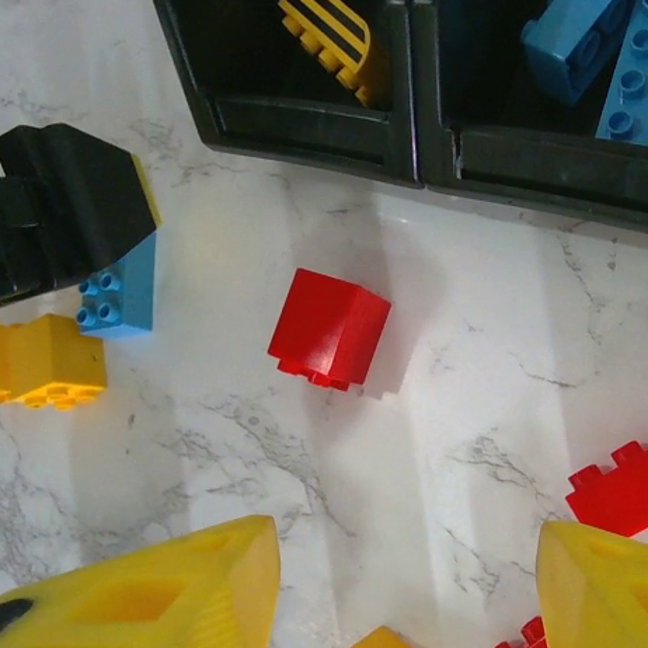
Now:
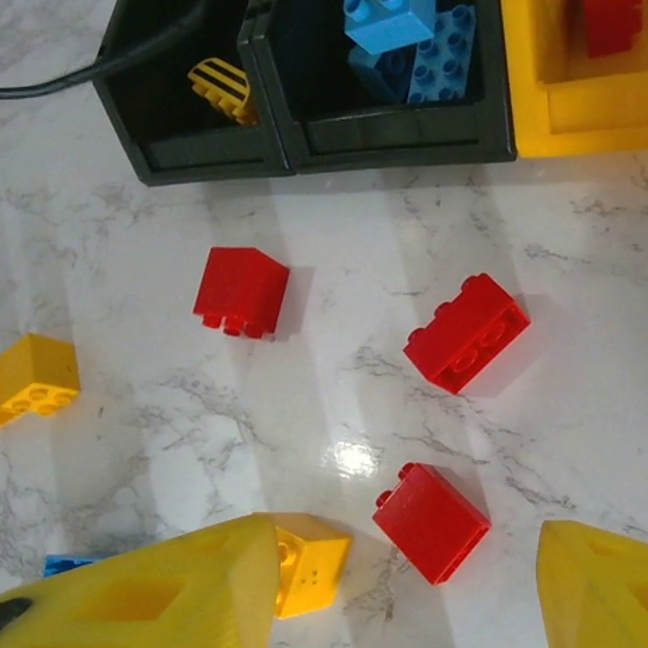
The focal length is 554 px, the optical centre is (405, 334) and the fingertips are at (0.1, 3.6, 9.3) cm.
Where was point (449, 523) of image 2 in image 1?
out of view
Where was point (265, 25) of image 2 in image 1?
out of view
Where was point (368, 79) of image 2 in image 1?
[545, 69]
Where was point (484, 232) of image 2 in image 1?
out of view
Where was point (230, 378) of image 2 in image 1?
[300, 425]
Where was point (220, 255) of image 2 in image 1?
[309, 282]
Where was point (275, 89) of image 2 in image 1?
[429, 79]
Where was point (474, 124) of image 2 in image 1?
out of view
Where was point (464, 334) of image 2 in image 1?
out of view
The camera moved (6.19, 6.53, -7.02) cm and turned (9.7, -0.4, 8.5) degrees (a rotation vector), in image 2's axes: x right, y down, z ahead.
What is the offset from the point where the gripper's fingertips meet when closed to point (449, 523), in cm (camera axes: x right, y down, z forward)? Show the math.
In image 1: out of view, so can't triangulate
Estimated depth ≈ 22.1 cm
Right of the camera = (x − centre x) × depth / focal length = (449 − 405) × 22.1 / 554 = 1.8 cm
Down from the camera = (y − centre y) × depth / focal length = (523 − 334) × 22.1 / 554 = 7.5 cm
From the fingertips = (right, down, depth) − fingertips = (1.8, 7.5, 22.1) − (0.1, 3.6, 9.3) = (1.7, 3.9, 12.8) cm
Would closing now pinch that exact spot? no
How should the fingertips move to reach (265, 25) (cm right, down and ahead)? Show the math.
In image 1: out of view, so can't triangulate
Estimated depth ≈ 25.5 cm
Right of the camera ≈ -6.5 cm
Down from the camera ≈ -14.4 cm
From the fingertips = (right, down, depth) − fingertips = (-6.5, -14.4, 25.5) − (0.1, 3.6, 9.3) = (-6.6, -18.0, 16.2) cm
Would closing now pinch that exact spot? no
